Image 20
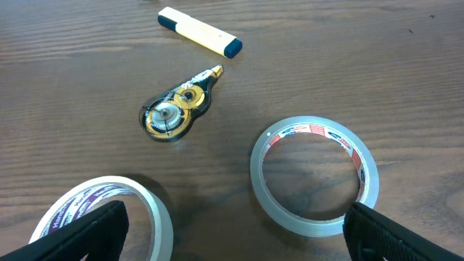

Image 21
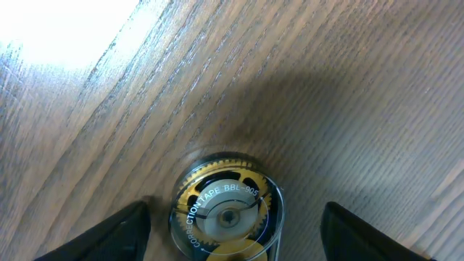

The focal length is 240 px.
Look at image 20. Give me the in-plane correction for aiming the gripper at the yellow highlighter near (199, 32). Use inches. left: 1.5 / up: 2.1
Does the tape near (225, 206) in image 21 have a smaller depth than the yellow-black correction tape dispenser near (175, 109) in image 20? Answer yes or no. yes
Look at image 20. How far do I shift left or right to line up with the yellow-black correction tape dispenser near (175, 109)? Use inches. left: 2.1
